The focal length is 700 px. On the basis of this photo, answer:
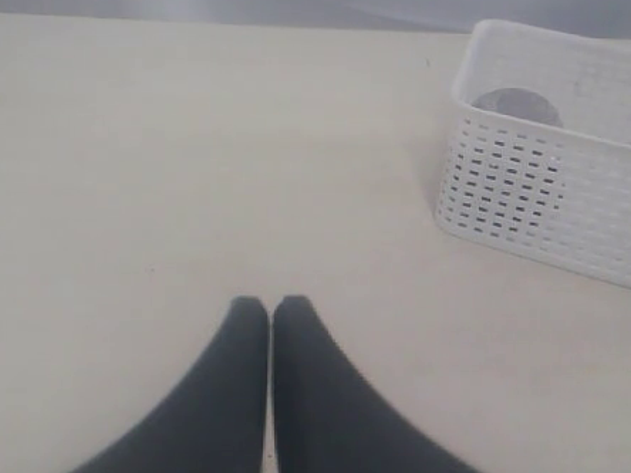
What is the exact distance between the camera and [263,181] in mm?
410

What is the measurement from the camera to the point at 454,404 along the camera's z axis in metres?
0.306

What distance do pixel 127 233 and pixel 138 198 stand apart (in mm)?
31

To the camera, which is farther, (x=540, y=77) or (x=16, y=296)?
(x=540, y=77)

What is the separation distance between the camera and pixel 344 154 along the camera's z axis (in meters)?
0.443

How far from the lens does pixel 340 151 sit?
0.445 m

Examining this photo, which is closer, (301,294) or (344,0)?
(301,294)

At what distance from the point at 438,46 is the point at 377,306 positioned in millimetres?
325

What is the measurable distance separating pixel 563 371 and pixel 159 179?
231 mm

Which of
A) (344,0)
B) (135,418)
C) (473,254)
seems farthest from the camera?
(344,0)

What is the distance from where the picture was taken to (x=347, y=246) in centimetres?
37.5

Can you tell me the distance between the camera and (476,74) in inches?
17.82

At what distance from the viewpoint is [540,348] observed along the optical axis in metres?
0.337

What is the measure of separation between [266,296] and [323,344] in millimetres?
244

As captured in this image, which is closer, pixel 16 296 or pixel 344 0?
pixel 16 296

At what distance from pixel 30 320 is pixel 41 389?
3.9cm

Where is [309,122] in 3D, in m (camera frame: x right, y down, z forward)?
(-0.004, -0.077, 0.468)

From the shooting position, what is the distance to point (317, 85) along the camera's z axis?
0.511m

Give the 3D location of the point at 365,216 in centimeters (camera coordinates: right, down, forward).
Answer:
(2.8, -1.1, 39.6)

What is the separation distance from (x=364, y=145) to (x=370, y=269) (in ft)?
0.389

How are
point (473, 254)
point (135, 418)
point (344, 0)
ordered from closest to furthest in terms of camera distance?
point (135, 418) → point (473, 254) → point (344, 0)

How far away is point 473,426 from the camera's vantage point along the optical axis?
0.299 metres

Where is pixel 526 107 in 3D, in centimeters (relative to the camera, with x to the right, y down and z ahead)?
(13.6, -8.4, 45.7)
